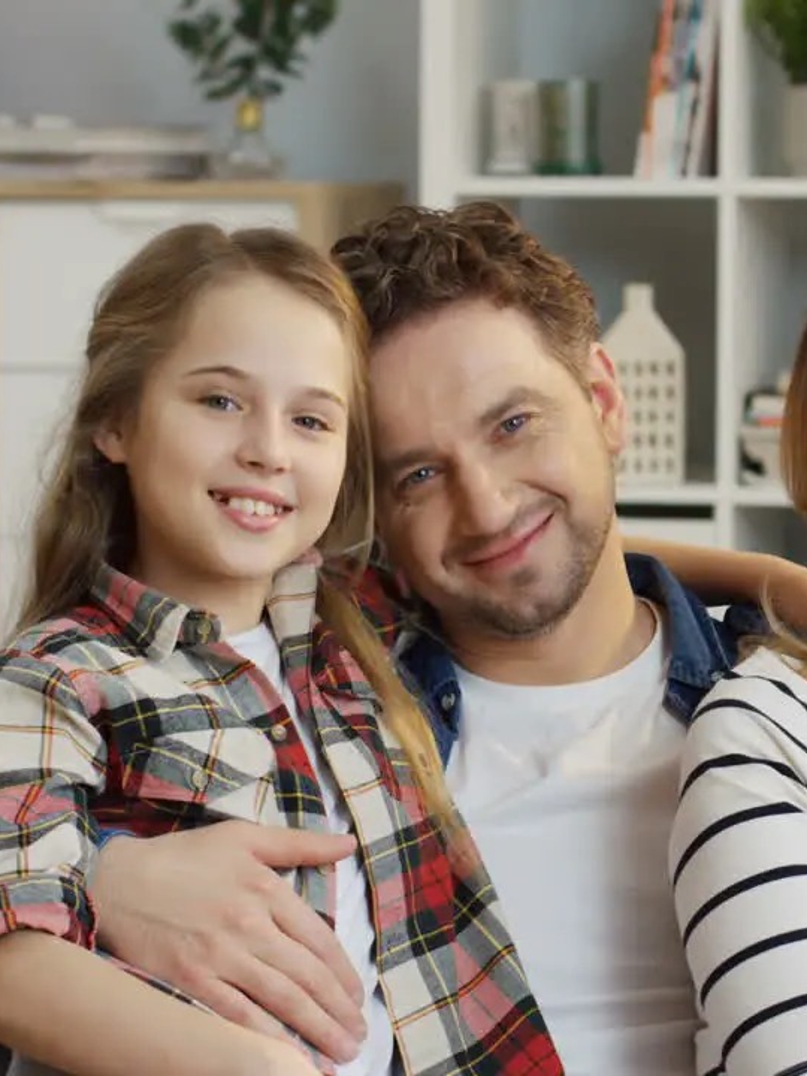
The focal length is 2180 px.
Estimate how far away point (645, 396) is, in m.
3.324
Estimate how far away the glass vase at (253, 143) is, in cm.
354.5
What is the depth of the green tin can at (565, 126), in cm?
339.5
